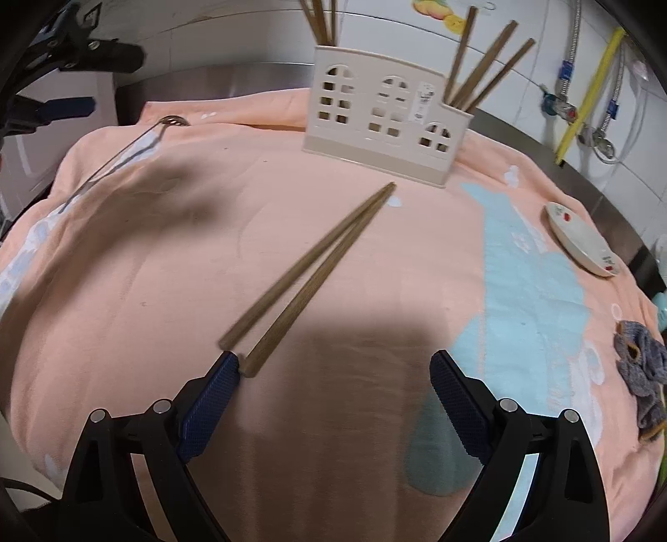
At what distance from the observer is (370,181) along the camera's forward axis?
0.263 meters

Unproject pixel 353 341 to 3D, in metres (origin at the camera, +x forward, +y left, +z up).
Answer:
(0.137, -0.011, -0.031)

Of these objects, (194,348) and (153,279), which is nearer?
(194,348)

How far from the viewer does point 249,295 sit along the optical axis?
145 mm

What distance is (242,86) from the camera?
31.4cm

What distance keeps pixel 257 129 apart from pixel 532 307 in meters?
0.417

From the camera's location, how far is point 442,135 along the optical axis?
242 millimetres

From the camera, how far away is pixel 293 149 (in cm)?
29.3

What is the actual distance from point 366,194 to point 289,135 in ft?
0.601

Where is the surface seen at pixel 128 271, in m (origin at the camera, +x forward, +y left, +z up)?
(0.139, 0.143, 0.009)

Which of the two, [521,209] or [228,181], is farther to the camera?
[521,209]

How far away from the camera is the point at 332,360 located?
0.419ft

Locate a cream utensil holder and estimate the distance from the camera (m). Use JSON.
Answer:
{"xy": [384, 116], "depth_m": 0.239}

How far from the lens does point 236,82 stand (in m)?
0.307

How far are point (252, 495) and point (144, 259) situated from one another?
0.162 m

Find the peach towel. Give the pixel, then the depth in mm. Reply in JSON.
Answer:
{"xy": [166, 271], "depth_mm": 145}

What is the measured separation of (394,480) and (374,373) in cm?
5.7

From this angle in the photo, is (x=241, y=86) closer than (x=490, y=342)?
No

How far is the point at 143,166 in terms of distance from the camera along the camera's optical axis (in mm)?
233
